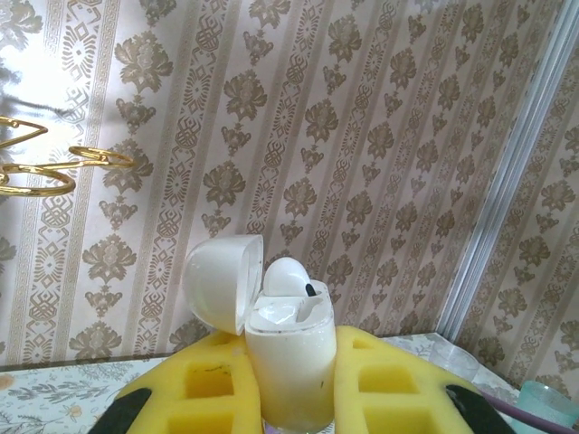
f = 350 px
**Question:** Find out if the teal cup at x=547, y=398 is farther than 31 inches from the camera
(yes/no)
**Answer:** no

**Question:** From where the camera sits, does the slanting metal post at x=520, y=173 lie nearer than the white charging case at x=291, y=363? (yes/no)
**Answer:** no

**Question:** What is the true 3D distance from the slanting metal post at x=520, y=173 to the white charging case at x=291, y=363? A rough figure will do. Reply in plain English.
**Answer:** 39 inches

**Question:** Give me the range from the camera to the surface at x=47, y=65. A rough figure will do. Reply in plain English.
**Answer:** About 16 inches from the camera.

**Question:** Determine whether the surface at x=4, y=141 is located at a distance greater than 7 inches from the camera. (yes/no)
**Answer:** yes

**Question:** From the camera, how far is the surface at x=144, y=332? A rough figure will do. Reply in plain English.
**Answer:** The depth is 22 inches.

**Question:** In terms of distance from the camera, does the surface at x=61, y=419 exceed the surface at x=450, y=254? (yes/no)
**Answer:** no

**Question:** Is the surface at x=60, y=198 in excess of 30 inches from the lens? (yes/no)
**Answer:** no

